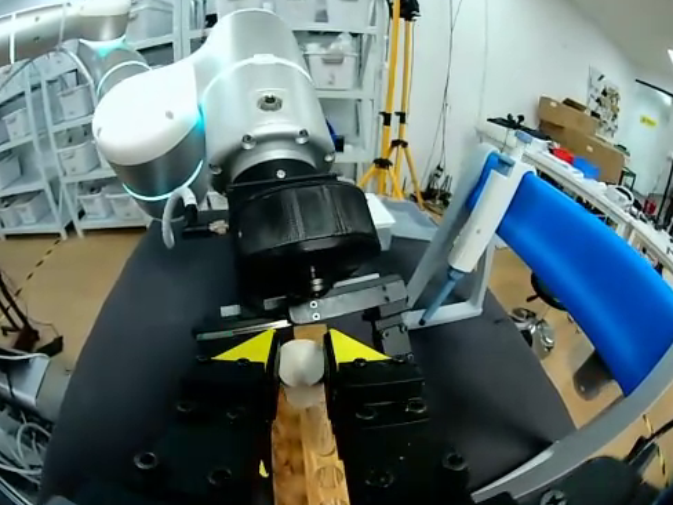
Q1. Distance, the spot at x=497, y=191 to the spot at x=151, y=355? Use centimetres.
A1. The distance from the spot at x=497, y=191 to the spot at x=151, y=355 is 46 centimeters.

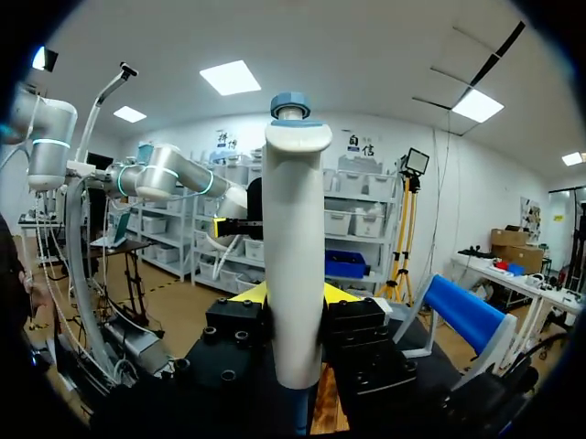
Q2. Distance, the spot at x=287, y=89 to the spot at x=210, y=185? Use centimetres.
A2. The distance from the spot at x=287, y=89 to the spot at x=210, y=185 is 197 centimeters.

